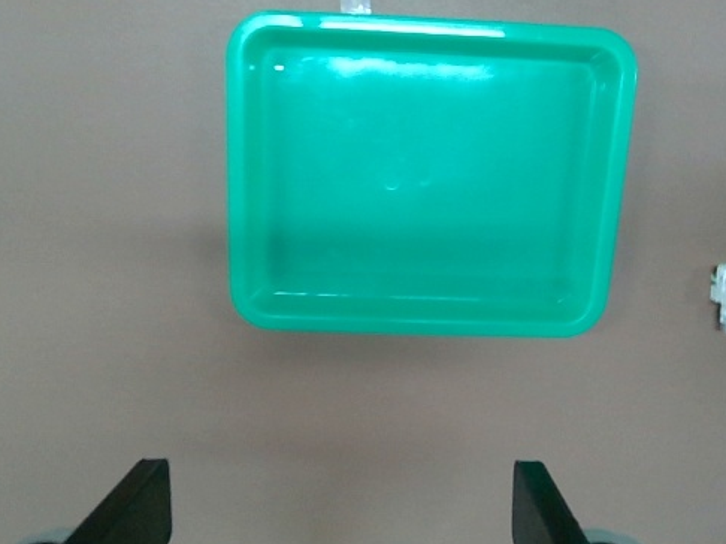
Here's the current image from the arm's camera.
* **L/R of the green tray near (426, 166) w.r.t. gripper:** right
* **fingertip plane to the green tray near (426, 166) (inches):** 14
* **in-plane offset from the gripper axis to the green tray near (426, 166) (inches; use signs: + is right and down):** 2, -4
